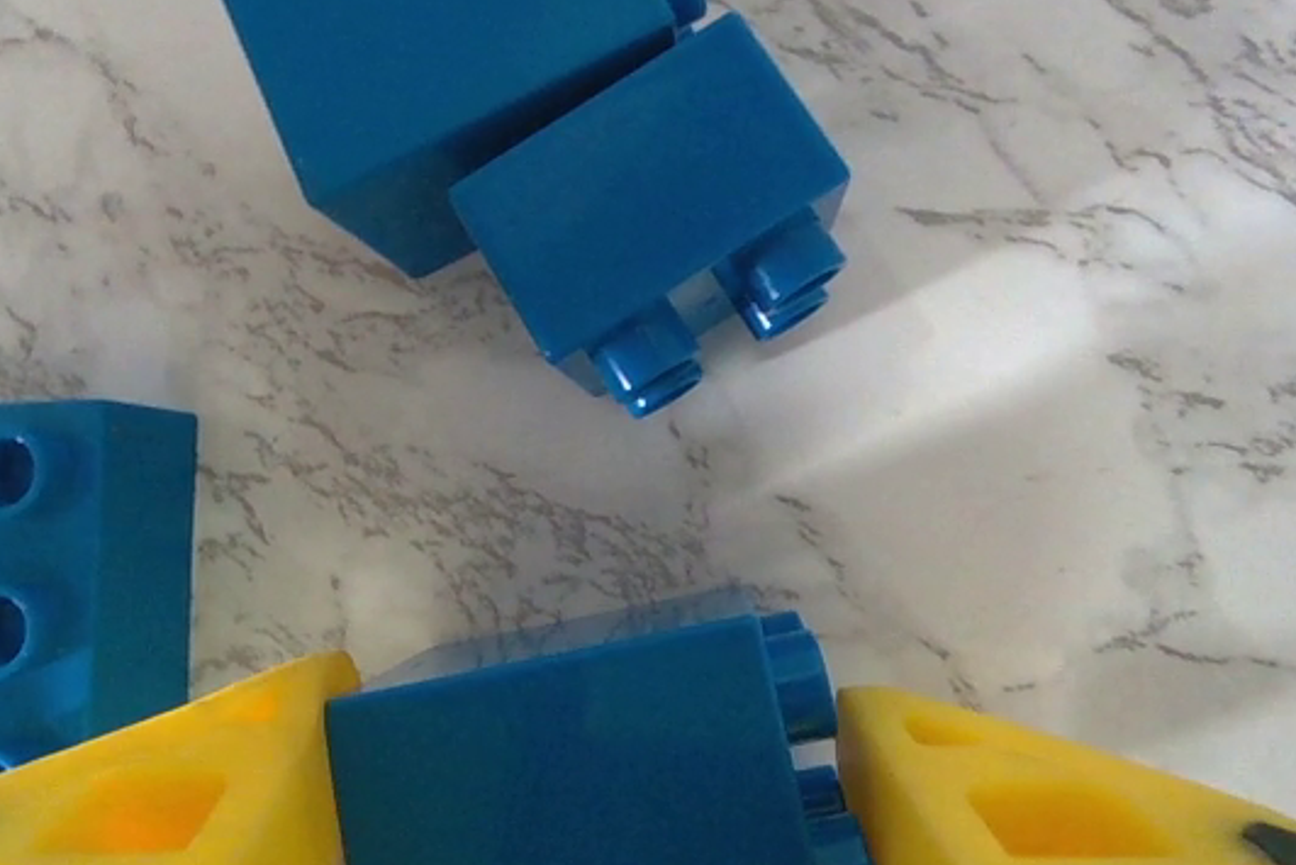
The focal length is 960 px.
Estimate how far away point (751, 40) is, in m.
0.086
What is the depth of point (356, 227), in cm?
9.9
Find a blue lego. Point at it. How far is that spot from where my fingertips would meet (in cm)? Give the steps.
Where the fingertips would meet: at (609, 728), depth ~ 9.3 cm
Blue lego: at (556, 802), depth ~ 7.7 cm
Forward = object depth - fingertip depth = 7.7 - 9.3 = -1.6 cm
Right of the fingertips ~ -0.4 cm
Down from the fingertips ~ 0.0 cm
Total distance = sqrt(forward**2 + right**2 + down**2) = sqrt((-1.6)**2 + (-0.4)**2 + 0.0**2) = 1.6 cm
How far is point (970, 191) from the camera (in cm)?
11.3
